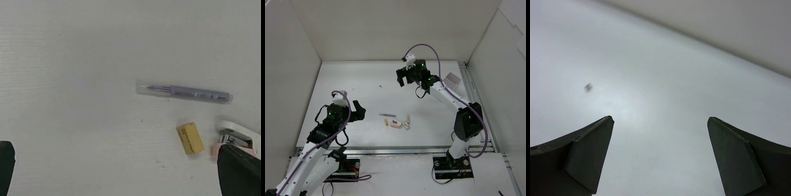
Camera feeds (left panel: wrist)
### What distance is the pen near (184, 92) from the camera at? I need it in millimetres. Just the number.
379

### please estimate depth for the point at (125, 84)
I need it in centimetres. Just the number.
36.5

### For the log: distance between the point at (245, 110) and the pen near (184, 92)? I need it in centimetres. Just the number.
8.5

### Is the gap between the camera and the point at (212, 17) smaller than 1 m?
yep

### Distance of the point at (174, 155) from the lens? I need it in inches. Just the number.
14.4

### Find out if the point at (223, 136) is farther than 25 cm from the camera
yep

